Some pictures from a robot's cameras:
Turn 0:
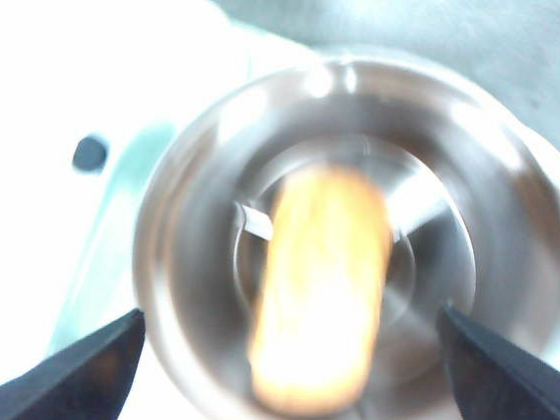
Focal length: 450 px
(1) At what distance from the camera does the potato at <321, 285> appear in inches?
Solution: Looks like 6.5 inches.
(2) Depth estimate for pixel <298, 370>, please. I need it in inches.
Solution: About 6.7 inches.
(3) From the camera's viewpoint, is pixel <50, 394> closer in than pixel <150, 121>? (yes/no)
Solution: Yes.
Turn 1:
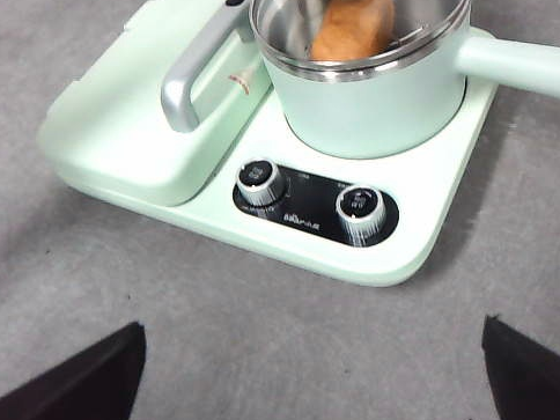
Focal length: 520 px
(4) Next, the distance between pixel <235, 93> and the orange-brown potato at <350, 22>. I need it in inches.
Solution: 4.6 inches or so.
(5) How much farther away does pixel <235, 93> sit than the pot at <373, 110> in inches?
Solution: Looks like 3.2 inches.
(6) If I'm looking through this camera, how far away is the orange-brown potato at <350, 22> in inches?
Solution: Depth: 14.5 inches.
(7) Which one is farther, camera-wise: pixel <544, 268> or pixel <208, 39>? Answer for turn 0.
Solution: Pixel <208, 39>, it's more distant.
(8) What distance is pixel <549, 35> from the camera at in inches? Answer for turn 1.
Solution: The depth is 19.5 inches.
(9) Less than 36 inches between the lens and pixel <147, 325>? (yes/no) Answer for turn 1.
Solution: Yes.
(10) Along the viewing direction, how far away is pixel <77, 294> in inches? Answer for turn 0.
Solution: Somewhere near 8.3 inches.
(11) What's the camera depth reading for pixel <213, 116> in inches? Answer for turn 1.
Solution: I'd estimate 16.7 inches.
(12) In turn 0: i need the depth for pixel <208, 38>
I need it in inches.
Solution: The camera is 8.2 inches from pixel <208, 38>.
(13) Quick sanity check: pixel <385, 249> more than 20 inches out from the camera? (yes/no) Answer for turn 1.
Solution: No.
